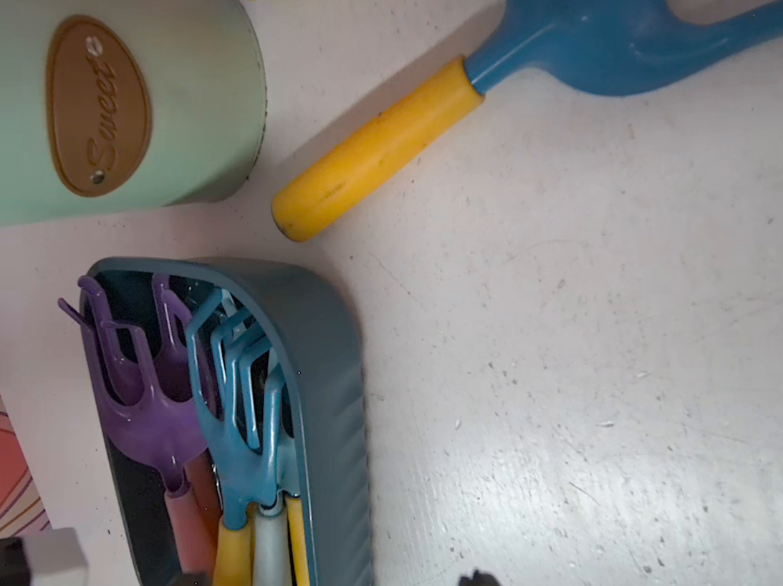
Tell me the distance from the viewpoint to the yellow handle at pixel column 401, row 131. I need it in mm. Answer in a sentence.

The camera sees the yellow handle at pixel column 401, row 131 at a depth of 180 mm.

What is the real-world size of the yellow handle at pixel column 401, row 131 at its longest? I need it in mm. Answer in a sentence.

The true length of the yellow handle at pixel column 401, row 131, not its pixel size, is 97 mm.

